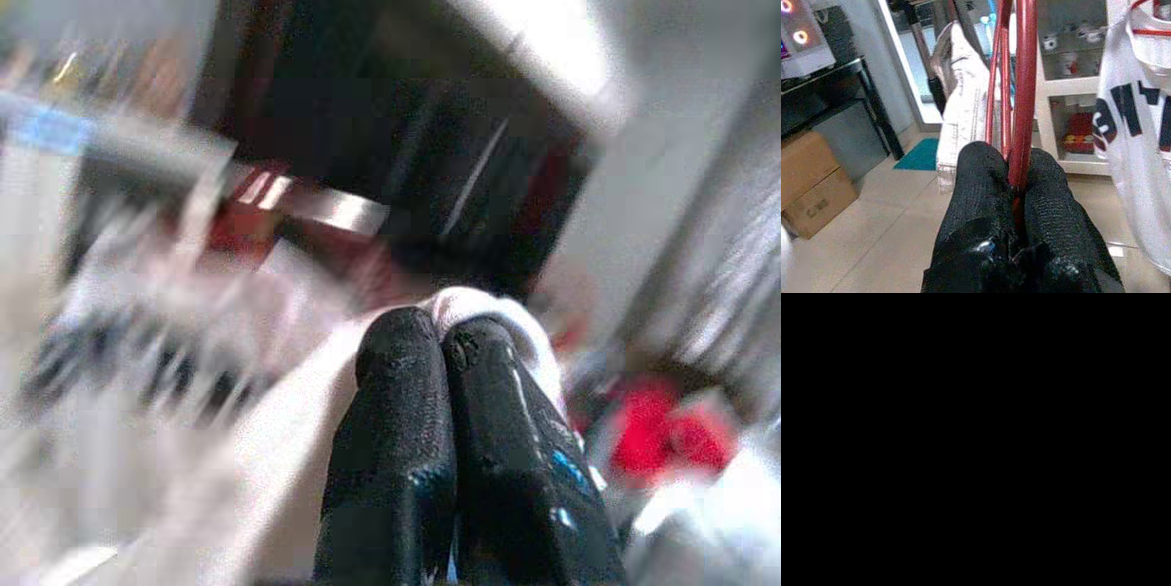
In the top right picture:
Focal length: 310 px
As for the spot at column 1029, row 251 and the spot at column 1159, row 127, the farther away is the spot at column 1159, row 127.
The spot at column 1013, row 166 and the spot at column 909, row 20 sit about 60.8 centimetres from each other.
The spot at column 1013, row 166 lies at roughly 7.6 centimetres from the camera.
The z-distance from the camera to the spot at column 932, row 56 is 64.8 centimetres.
